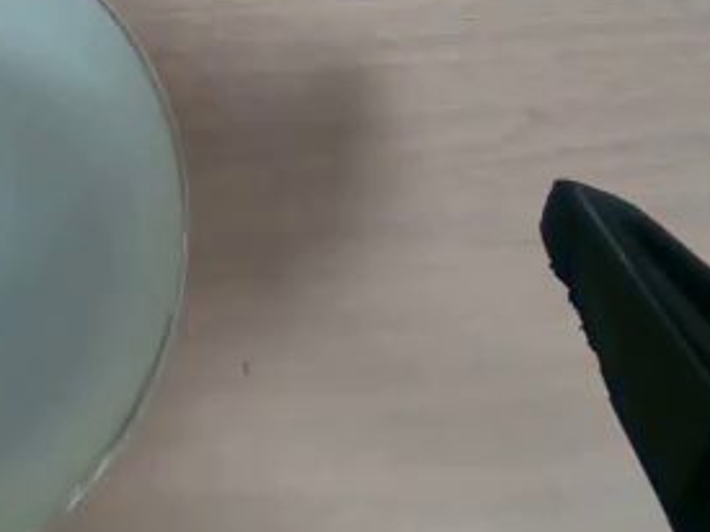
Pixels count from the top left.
(1) The point at <404, 502> from the point at <499, 515>, distance in millimeters? Number only.
Solution: 21
(2) What is the depth value of the point at <499, 251> in millimeters? Number only.
Solution: 205
(3) camera to the point at <499, 515> distance pls
Answer in millimeters. Number only.
Solution: 202
(4) Please determine how far apart the point at <499, 251> and the point at <241, 161> are. Answer in millimeters. Number only.
Solution: 63
